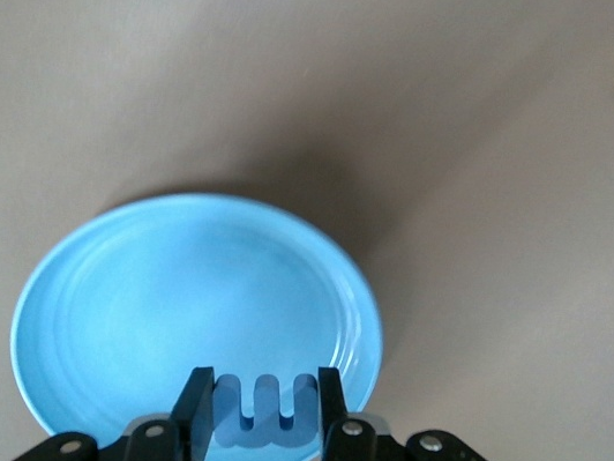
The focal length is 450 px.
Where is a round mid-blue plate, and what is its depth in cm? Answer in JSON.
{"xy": [171, 285], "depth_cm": 24.5}
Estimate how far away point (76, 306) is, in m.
0.239
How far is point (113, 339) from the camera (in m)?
0.253
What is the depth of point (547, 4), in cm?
21.7
